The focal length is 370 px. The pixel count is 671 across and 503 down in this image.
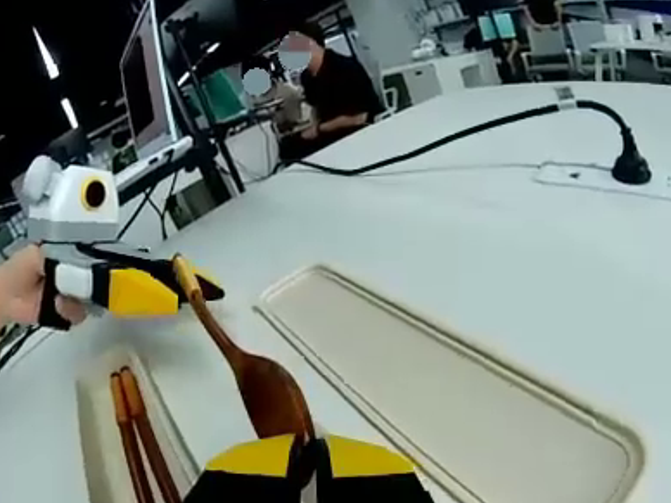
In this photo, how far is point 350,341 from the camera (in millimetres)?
189

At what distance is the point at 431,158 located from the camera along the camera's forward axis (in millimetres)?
417

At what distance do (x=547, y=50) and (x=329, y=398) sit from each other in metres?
4.392

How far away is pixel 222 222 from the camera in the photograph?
483mm

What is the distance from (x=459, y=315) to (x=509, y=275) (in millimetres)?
41

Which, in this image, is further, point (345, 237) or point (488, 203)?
point (345, 237)

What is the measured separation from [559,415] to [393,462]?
2.85 inches

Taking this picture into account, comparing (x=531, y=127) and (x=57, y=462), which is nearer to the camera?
(x=57, y=462)

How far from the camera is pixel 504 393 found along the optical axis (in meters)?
0.127

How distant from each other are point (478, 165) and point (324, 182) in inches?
8.04

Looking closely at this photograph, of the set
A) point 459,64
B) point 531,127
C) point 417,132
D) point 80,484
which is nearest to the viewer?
point 80,484

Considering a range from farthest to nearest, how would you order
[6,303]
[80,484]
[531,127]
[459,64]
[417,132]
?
[459,64] → [417,132] → [531,127] → [6,303] → [80,484]

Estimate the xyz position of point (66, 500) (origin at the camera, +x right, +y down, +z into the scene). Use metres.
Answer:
(-0.152, 0.141, 0.127)

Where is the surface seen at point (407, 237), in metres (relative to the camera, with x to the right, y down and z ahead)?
(0.053, -0.010, 0.267)

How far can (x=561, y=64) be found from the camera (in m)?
2.794

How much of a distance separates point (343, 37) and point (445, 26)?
164.4cm

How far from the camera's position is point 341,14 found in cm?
487.5

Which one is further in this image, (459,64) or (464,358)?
(459,64)

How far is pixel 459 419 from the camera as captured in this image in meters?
0.126

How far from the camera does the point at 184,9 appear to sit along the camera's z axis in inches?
58.28

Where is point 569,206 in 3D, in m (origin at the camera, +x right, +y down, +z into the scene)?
(0.172, -0.035, 0.227)

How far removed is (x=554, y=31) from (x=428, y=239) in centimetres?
433.0

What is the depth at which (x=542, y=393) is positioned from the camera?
117 millimetres
